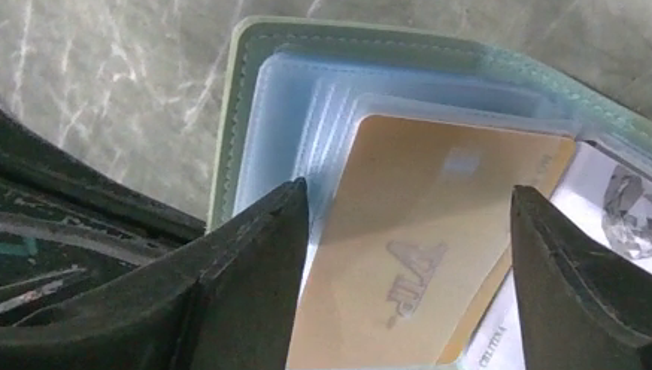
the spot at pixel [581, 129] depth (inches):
6.0
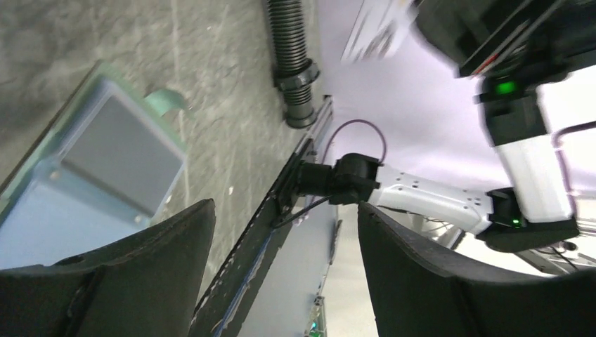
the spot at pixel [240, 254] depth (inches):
16.3
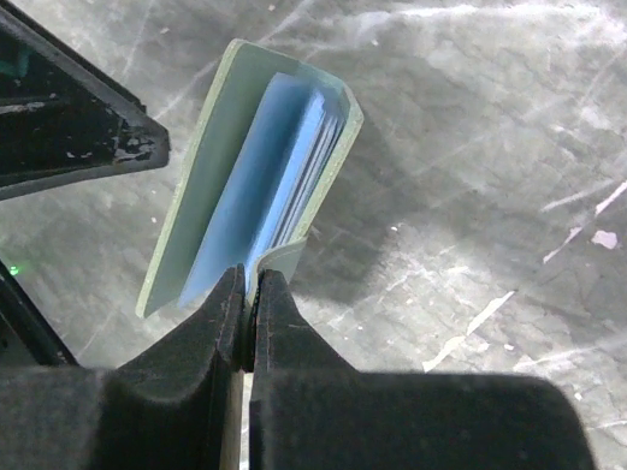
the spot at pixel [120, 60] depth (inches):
10.6
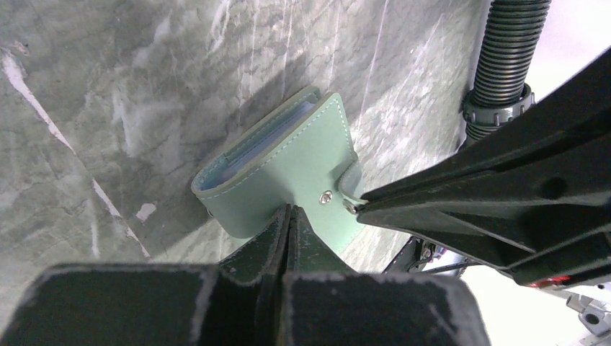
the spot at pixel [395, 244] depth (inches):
14.4
